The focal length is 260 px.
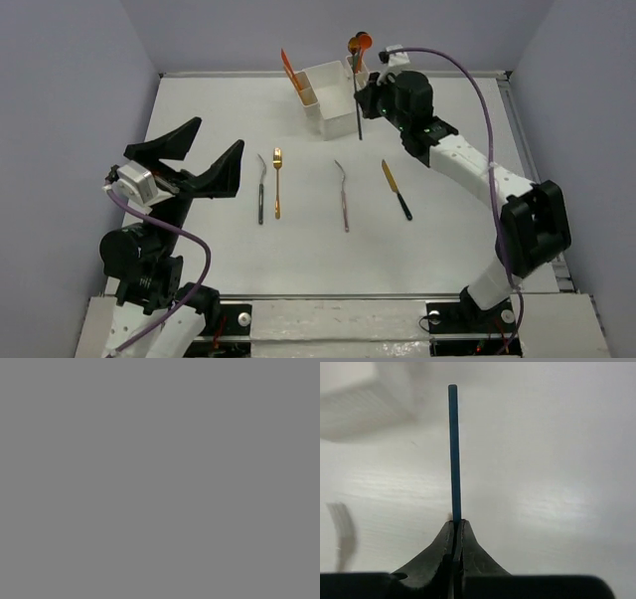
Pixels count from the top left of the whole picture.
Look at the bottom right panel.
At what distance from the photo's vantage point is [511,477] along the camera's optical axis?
269 millimetres

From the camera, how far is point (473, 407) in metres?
0.28

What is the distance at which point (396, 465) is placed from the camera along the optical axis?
0.930 ft

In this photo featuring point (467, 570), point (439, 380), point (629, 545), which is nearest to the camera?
point (467, 570)

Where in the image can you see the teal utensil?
(454, 452)

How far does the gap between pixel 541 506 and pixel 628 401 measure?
13.3 centimetres

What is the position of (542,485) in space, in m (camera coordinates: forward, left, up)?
(0.265, -0.065, -0.006)

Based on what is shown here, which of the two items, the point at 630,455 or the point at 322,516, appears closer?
the point at 630,455

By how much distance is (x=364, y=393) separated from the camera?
0.23 metres

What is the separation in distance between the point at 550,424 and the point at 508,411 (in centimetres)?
4.5

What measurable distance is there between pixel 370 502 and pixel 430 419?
4.48 inches

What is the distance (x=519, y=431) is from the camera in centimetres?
27.1

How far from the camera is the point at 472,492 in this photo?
27.2 centimetres

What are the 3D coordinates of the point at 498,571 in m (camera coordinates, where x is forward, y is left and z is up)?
(0.077, -0.006, -0.027)

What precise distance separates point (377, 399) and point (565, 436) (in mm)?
187

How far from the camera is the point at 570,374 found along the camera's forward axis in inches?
10.59

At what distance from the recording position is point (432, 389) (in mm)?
284

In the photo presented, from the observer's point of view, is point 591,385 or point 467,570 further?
point 591,385
